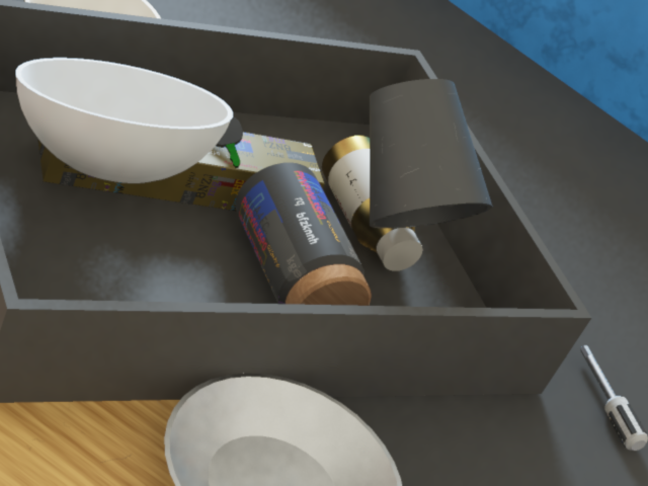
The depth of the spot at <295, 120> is 116.4 cm.
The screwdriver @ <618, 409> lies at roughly 101.9 cm from the camera.
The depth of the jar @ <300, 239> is 95.5 cm.
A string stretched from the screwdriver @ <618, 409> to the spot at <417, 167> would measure 22.5 cm.
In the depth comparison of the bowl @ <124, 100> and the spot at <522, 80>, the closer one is the bowl @ <124, 100>.
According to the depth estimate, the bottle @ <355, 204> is 105.5 cm from the camera.
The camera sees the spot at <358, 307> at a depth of 89.4 cm.
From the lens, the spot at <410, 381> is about 95.7 cm away.
